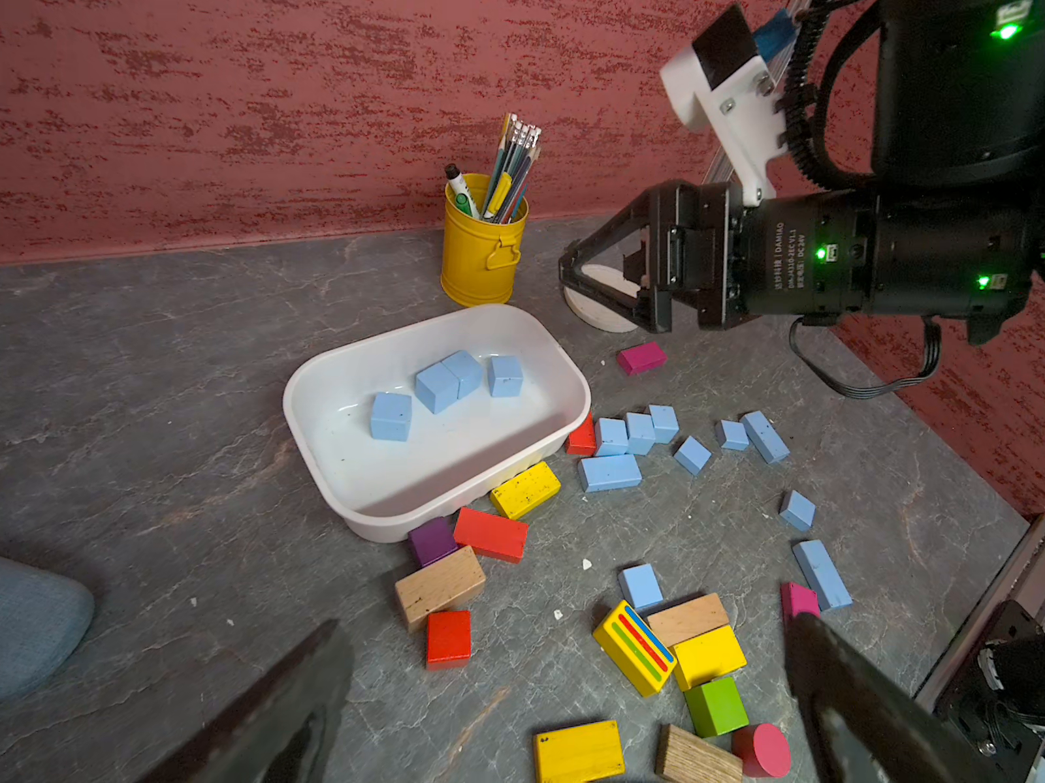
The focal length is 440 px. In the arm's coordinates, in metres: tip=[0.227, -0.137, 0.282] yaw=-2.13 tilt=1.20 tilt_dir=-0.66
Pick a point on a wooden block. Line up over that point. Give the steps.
Wooden block: pixel (445, 585)
Going straight down, the gripper lands at: (462, 747)
Offset right in the picture ≈ -0.029 m
Offset up in the picture ≈ 0.087 m
Picture right, in the arm's axes = (cos(yaw), sin(yaw)) = (cos(-2.13), sin(-2.13)) = (-0.531, -0.848)
Picture up, in the arm's axes = (-sin(yaw), cos(yaw)) = (0.848, -0.531)
Move = offset right * picture right + offset up * picture up = -0.029 * (-0.531, -0.848) + 0.087 * (0.848, -0.531) = (0.089, -0.022) m
New position = tip + move = (0.227, -0.137) + (0.089, -0.022) = (0.316, -0.159) m
Length of the move = sqrt(0.089^2 + (-0.022)^2) = 0.092 m
Already lined up (within 0.02 m)? 0.092 >= 0.02, so no
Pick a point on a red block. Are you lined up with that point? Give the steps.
Red block: pixel (493, 534)
Going straight down, the gripper lands at: (462, 747)
Offset right in the picture ≈ 0.004 m
Offset up in the picture ≈ 0.133 m
Picture right, in the arm's axes = (cos(yaw), sin(yaw)) = (cos(-2.13), sin(-2.13)) = (-0.531, -0.848)
Picture up, in the arm's axes = (-sin(yaw), cos(yaw)) = (0.848, -0.531)
Move = offset right * picture right + offset up * picture up = 0.004 * (-0.531, -0.848) + 0.133 * (0.848, -0.531) = (0.111, -0.074) m
New position = tip + move = (0.227, -0.137) + (0.111, -0.074) = (0.338, -0.211) m
Length of the move = sqrt(0.111^2 + (-0.074)^2) = 0.133 m
Lined up (within 0.02 m)? 0.133 >= 0.02, so no
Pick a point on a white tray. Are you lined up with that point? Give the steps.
White tray: pixel (388, 485)
Going straight down, the gripper lands at: (462, 747)
Offset right in the picture ≈ -0.091 m
Offset up in the picture ≈ 0.170 m
Picture right, in the arm's axes = (cos(yaw), sin(yaw)) = (cos(-2.13), sin(-2.13)) = (-0.531, -0.848)
Picture up, in the arm's axes = (-sin(yaw), cos(yaw)) = (0.848, -0.531)
Move = offset right * picture right + offset up * picture up = -0.091 * (-0.531, -0.848) + 0.170 * (0.848, -0.531) = (0.192, -0.013) m
New position = tip + move = (0.227, -0.137) + (0.192, -0.013) = (0.419, -0.150) m
Length of the move = sqrt(0.192^2 + (-0.013)^2) = 0.192 m
Lined up (within 0.02 m)? 0.192 >= 0.02, so no
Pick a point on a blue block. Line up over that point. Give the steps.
Blue block: pixel (824, 580)
Going straight down, the gripper lands at: (462, 747)
Offset right in the picture ≈ 0.331 m
Offset up in the picture ≈ 0.128 m
Picture right, in the arm's axes = (cos(yaw), sin(yaw)) = (cos(-2.13), sin(-2.13)) = (-0.531, -0.848)
Picture up, in the arm's axes = (-sin(yaw), cos(yaw)) = (0.848, -0.531)
Move = offset right * picture right + offset up * picture up = 0.331 * (-0.531, -0.848) + 0.128 * (0.848, -0.531) = (-0.067, -0.349) m
New position = tip + move = (0.227, -0.137) + (-0.067, -0.349) = (0.160, -0.486) m
Length of the move = sqrt((-0.067)^2 + (-0.349)^2) = 0.355 m
Already lined up (within 0.02 m)? 0.355 >= 0.02, so no
